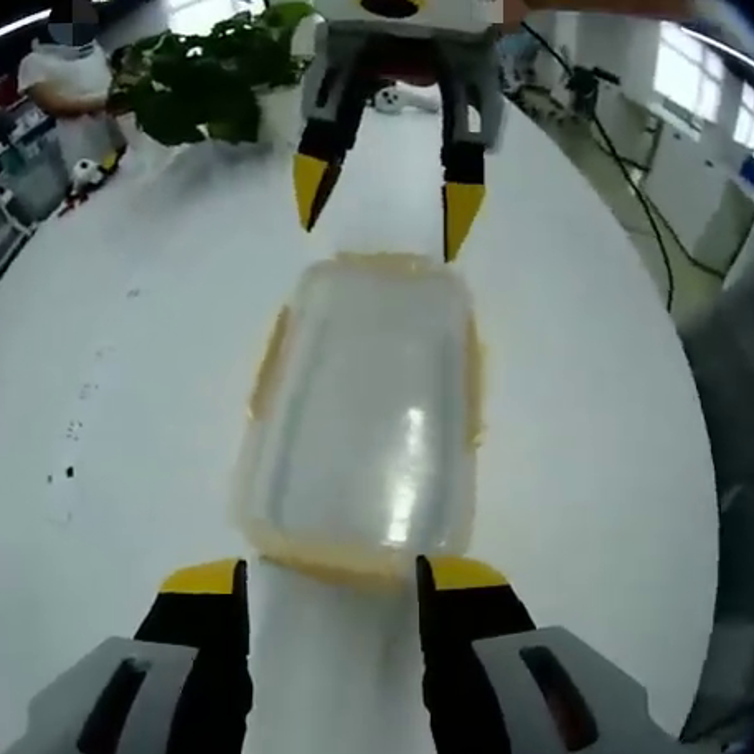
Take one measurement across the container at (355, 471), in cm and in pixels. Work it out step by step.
Actual span ≈ 16.7 cm
Opposite edges: (250, 406), (480, 427)
Apparent span = √((480 - 250)² + (427 - 406)²) = 231 px
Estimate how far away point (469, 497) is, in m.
0.21
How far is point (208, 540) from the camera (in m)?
0.21
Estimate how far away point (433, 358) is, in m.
0.26
